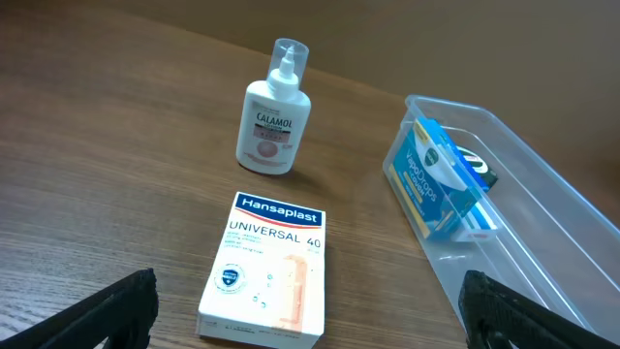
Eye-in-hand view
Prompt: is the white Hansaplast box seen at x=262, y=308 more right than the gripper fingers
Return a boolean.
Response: false

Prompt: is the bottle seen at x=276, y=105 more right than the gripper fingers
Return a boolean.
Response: false

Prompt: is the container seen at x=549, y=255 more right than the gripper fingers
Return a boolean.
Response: true

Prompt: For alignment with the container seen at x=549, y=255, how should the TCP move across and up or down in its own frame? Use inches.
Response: 9.2 inches right, 5.1 inches down

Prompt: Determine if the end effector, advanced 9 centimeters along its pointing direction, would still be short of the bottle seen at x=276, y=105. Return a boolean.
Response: true

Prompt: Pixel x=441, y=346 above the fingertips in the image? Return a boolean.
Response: false

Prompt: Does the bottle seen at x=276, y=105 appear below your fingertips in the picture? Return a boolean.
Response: false

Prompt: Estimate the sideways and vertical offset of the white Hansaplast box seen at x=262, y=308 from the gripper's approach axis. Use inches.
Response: 1.2 inches left, 3.7 inches down

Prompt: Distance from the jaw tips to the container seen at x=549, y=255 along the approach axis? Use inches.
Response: 6.6 inches

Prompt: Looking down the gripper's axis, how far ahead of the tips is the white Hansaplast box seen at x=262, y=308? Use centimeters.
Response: 7.3 centimeters

